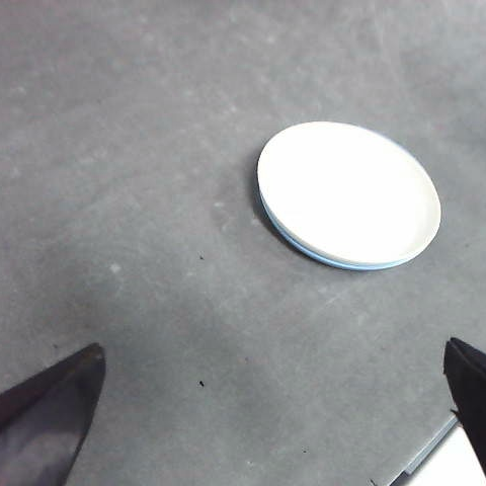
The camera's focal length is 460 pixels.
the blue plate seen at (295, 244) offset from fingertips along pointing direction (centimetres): 32.6
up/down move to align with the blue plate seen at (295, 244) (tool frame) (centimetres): 9.1 down
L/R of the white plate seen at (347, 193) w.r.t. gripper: right
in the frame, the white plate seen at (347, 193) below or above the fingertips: above
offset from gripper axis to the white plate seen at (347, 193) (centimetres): 7.9 right / 5.8 down
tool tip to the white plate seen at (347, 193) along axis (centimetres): 39.9
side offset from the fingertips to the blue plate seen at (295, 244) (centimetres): 1.7 right
